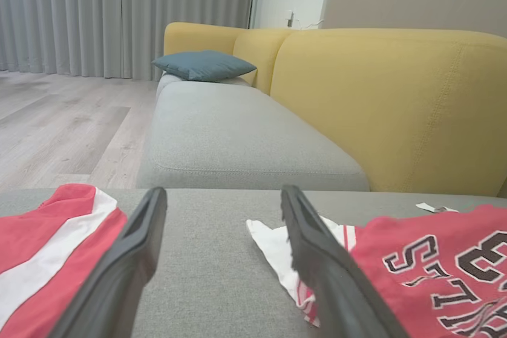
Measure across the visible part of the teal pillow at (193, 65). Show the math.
Physical size: about 61.1 cm
Endpoints: (155, 65), (255, 65)
Size in the image = 255 - 155 = 100 px
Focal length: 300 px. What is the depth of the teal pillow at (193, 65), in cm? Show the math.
Distance = focal length * physical size / size in the image = 300 * 61.1 / 100 = 183.3 cm
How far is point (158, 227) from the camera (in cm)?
9.1
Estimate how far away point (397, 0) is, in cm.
114.8
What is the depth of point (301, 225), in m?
0.085
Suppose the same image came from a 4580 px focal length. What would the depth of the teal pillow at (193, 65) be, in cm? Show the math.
Distance = focal length * physical size / size in the image = 4580 * 61.1 / 100 = 2798.4 cm
